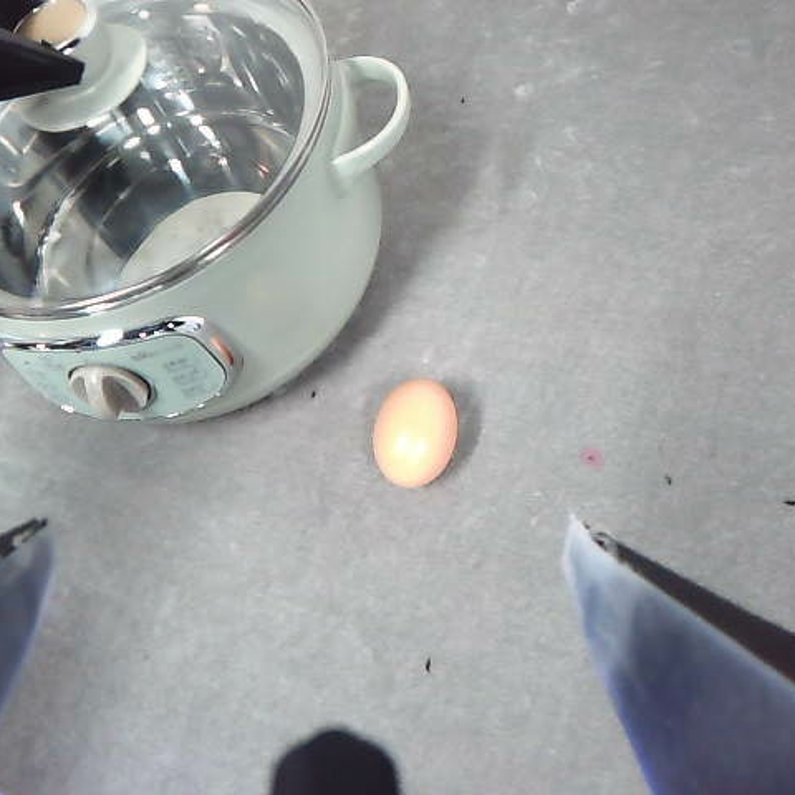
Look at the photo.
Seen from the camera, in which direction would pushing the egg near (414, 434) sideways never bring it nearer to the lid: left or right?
right
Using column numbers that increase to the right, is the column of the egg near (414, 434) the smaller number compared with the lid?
no
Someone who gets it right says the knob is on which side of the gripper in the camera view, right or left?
left
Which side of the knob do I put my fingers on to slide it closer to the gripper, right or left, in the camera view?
left
